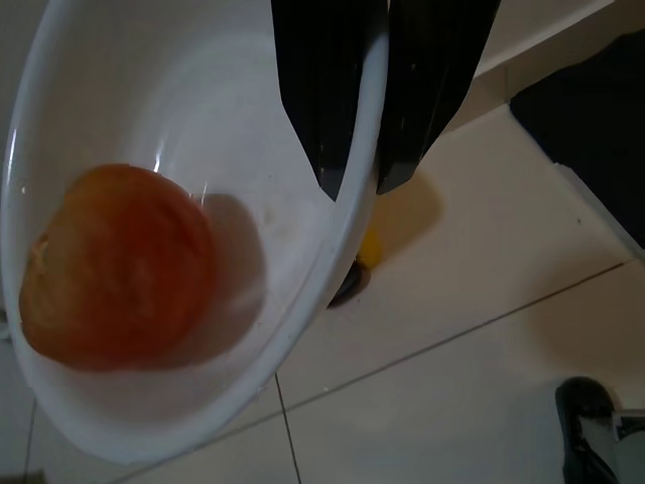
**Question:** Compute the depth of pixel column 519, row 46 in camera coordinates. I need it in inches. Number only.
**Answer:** 24.7

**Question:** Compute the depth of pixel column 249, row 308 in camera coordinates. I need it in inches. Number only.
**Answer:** 5.1

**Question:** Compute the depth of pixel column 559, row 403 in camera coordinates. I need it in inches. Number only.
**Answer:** 21.2

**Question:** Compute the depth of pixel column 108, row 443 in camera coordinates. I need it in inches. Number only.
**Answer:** 4.1

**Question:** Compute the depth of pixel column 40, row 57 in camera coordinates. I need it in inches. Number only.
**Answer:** 6.1

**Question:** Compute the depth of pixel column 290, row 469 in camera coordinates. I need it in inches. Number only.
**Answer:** 25.7

